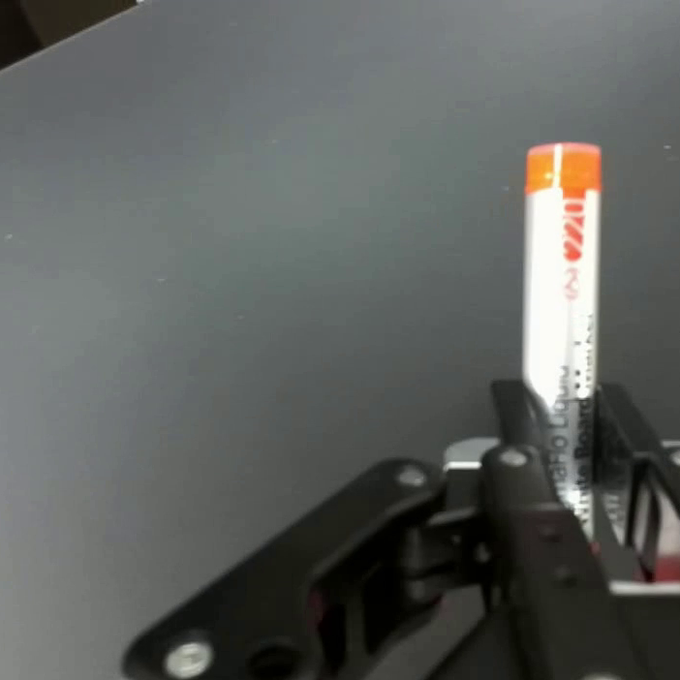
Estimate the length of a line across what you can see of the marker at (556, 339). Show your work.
Actual size ≈ 1.7 cm
Edges: (523, 339), (594, 340)
Size in pixels = sqrt((594 - 523)^2 + (340 - 339)^2) = 71 px
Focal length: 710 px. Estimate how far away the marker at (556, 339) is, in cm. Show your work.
Depth = focal length * actual size / size in pixels = 710 * 1.7 / 71 = 17.0 cm
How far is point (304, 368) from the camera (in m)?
0.231
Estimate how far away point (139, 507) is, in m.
0.214
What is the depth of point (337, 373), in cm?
23.3
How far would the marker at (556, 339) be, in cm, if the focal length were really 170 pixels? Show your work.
Depth = focal length * actual size / size in pixels = 170 * 1.7 / 71 = 4.1 cm
